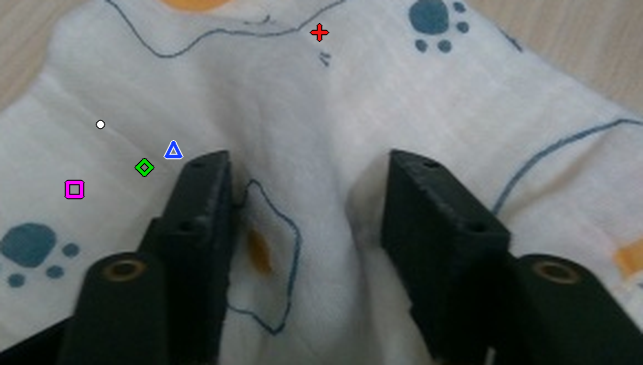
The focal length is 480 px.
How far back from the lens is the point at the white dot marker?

11.5cm

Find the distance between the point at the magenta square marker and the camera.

11.1cm

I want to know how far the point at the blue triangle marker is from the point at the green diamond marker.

0.7cm

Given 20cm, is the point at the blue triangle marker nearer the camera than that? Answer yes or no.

yes

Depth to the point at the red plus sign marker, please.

11.2cm

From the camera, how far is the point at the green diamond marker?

9.8cm

